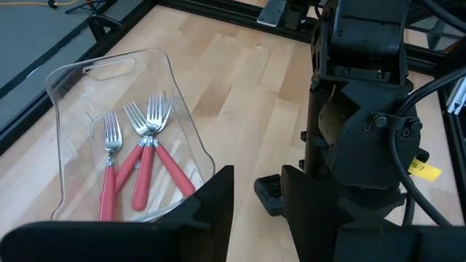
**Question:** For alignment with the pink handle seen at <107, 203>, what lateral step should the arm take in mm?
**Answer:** left by 187 millimetres

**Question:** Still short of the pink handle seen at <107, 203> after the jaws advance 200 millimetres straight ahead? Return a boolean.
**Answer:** false

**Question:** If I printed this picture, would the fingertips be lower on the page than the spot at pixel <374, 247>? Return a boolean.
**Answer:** false

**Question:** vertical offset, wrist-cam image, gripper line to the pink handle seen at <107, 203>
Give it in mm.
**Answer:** down by 146 millimetres

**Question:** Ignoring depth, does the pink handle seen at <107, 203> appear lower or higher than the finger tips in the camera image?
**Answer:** lower

